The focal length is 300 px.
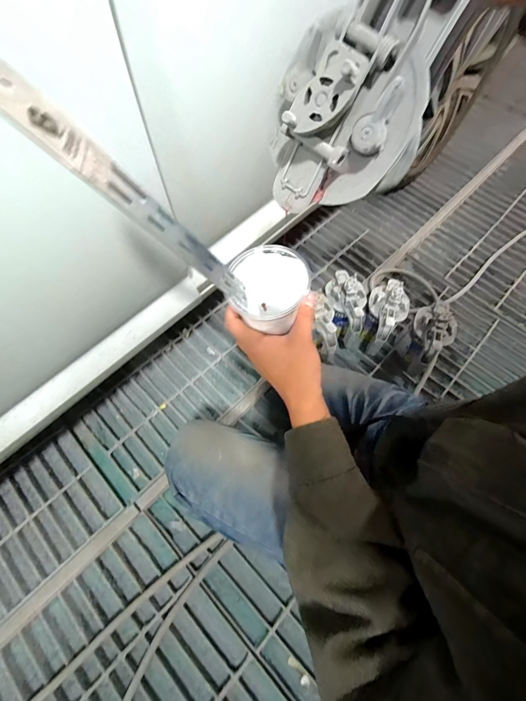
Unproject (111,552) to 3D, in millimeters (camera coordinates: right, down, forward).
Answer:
(-344, 459, 689)

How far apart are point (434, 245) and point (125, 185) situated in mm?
1177

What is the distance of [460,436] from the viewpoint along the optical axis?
0.271 meters

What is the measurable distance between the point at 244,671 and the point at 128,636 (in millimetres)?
247

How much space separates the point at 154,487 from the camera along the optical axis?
74.8 cm

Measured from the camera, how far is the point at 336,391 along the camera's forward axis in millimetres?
627

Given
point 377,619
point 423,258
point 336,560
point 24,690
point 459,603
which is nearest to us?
point 459,603

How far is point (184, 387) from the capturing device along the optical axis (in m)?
0.867

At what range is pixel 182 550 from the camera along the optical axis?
0.692 metres

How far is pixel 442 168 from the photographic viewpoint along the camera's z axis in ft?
4.143

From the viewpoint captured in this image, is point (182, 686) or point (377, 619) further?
point (182, 686)

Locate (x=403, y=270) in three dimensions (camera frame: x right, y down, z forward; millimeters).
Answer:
(487, -275, 1049)

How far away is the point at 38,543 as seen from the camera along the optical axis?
69.5cm

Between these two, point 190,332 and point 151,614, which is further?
point 190,332

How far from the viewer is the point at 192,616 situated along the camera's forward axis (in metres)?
0.645

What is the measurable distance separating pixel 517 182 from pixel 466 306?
0.718 metres

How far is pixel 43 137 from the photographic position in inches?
6.26

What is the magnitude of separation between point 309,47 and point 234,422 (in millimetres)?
753

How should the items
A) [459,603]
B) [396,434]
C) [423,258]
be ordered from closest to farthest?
[459,603] < [396,434] < [423,258]

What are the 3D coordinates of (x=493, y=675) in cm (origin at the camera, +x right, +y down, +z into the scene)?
(12.6, 17.7, 16.6)

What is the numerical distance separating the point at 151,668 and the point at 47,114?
88.7 centimetres

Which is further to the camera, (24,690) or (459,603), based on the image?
(24,690)

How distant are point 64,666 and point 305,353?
0.810 m
